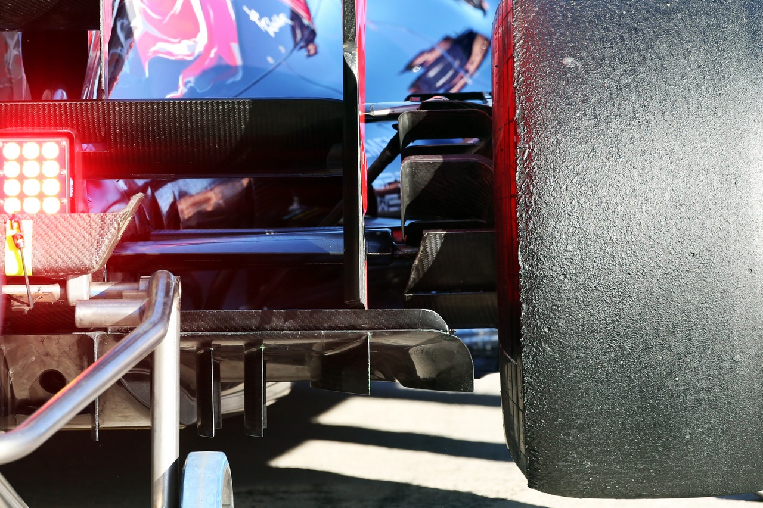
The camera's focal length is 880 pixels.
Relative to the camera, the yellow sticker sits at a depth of 0.915 m.
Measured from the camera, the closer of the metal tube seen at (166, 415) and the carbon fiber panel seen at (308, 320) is the metal tube.
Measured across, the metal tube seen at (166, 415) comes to 0.027 m.
